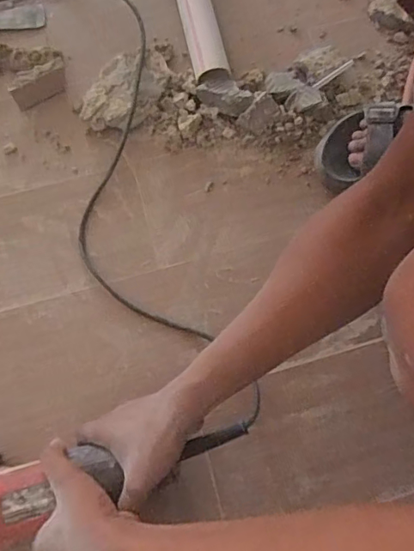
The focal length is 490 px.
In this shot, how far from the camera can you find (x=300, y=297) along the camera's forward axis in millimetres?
408

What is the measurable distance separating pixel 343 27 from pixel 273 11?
0.349 ft

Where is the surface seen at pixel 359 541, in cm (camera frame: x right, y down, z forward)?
(8.9, 15.2, 31.9)

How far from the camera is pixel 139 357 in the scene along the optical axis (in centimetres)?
58.1

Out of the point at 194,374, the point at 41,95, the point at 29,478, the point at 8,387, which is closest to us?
the point at 194,374

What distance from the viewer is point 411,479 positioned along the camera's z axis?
54.1 cm

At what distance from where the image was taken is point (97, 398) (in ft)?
1.888

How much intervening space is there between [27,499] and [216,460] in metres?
0.185

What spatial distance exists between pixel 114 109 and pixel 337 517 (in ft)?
1.651

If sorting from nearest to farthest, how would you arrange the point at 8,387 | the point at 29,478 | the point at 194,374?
the point at 194,374 → the point at 29,478 → the point at 8,387

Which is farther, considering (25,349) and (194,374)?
(25,349)

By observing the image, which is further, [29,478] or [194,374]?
[29,478]

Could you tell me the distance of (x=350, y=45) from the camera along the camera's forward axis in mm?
668

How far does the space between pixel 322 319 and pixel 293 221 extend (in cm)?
22.3

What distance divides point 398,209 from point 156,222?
0.325 meters

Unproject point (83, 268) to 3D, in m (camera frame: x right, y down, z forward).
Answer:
(-0.149, -0.012, 0.601)

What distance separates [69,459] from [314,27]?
638 millimetres

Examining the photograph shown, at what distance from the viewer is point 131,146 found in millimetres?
623

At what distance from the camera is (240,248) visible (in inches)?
24.08

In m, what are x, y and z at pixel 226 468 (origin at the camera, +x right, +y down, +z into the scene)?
(0.019, 0.192, 0.547)

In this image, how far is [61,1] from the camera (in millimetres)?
692

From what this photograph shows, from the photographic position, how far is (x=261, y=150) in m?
0.629

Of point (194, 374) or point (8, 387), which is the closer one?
point (194, 374)
